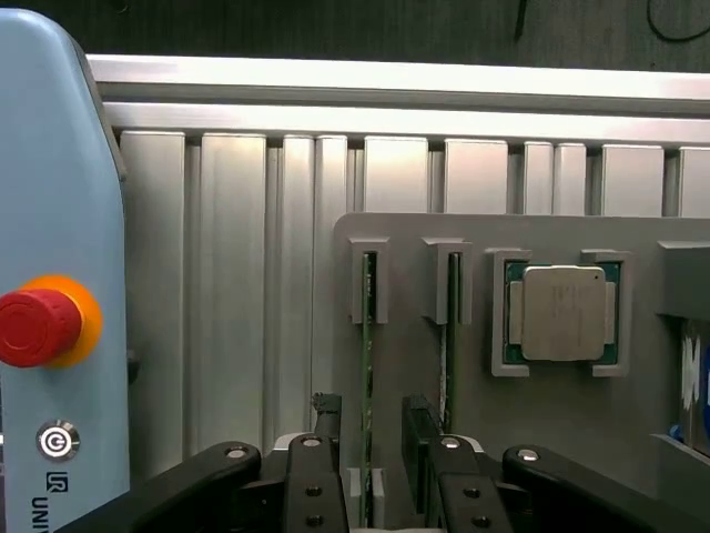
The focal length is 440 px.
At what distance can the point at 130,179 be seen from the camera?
0.695 ft

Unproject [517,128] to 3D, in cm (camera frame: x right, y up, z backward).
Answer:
(8.2, 7.1, -21.7)

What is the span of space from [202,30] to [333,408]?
3.793 ft

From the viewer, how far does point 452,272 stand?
0.185m

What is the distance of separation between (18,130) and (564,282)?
9.34 inches

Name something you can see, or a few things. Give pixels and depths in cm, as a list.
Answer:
- grey parts holder [521,239]: 21.0 cm
- silver processor chip [563,313]: 19.7 cm
- red stop button [32,328]: 15.6 cm

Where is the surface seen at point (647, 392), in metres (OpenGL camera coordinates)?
(0.145, -0.060, -0.214)

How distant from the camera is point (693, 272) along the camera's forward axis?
19.4 cm

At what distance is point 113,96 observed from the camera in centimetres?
21.3

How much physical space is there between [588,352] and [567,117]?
11.6 cm

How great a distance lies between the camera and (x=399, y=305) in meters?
0.209

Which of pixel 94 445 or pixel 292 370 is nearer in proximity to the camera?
pixel 94 445

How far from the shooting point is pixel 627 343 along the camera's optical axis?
20.0cm

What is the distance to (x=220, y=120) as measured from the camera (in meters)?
0.213

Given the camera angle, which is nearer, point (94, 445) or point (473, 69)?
point (94, 445)

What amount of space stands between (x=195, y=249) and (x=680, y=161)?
24.8cm

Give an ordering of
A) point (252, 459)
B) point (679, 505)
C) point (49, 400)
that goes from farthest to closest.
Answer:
point (679, 505) > point (49, 400) > point (252, 459)

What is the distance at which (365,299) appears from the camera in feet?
0.612
